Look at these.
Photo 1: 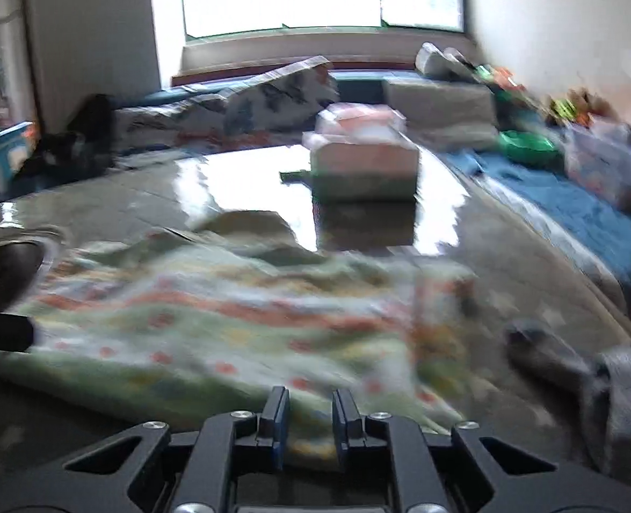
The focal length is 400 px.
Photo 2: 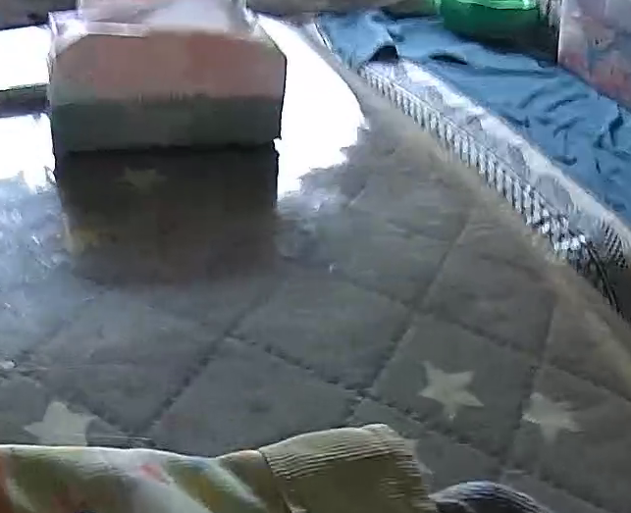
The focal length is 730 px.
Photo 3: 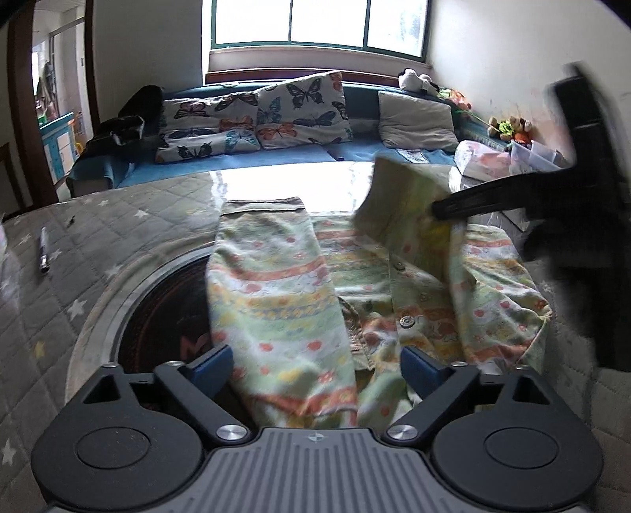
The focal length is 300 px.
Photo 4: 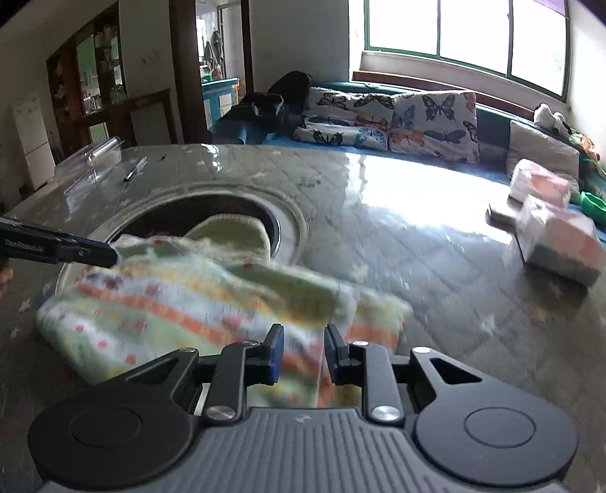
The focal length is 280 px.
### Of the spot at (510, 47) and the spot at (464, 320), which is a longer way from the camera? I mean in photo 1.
I think the spot at (510, 47).

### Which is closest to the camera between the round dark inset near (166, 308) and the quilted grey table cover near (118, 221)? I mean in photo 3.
The round dark inset.

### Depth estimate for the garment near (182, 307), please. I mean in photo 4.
It's about 0.2 meters away.

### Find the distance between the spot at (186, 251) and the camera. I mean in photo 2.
Roughly 0.3 meters from the viewpoint.

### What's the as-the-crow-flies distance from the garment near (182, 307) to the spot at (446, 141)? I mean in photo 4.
About 1.8 meters.

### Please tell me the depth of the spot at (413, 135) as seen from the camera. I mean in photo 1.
1.9 meters or so.

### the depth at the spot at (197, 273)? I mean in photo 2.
It's 0.3 meters away.

